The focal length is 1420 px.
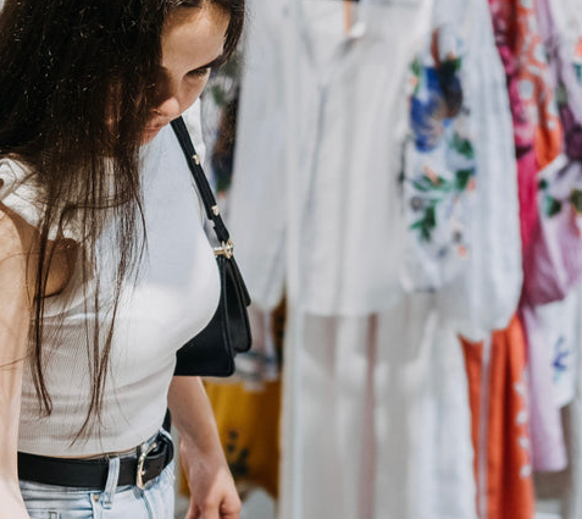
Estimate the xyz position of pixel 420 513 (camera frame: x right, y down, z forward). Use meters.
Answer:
(0.29, 0.58, 3.22)

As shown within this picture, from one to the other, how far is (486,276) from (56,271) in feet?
6.39

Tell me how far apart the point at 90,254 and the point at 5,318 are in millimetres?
105

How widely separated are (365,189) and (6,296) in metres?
1.95

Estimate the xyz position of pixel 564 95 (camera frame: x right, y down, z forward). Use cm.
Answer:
(61, -36, 327)

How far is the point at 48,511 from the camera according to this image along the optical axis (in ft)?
4.35

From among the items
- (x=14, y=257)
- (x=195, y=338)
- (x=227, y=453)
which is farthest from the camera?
(x=227, y=453)

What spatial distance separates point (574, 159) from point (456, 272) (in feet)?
1.39

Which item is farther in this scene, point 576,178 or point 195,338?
point 576,178

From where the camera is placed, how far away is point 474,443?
334 cm

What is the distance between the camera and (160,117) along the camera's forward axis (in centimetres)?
131

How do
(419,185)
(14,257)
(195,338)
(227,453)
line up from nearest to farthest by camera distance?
(14,257) → (195,338) → (419,185) → (227,453)

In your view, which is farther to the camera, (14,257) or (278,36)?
(278,36)

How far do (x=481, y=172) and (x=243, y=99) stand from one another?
58 centimetres

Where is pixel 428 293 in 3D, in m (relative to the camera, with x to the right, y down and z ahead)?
(0.31, 0.08, 3.20)

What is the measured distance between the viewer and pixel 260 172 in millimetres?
3272

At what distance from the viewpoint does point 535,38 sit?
3.22 metres

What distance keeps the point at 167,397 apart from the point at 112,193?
1.43 ft

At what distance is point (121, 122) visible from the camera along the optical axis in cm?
127

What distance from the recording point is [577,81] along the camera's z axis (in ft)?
10.8

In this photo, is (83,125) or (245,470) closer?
(83,125)

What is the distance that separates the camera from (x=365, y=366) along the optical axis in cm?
328

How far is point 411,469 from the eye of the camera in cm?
321
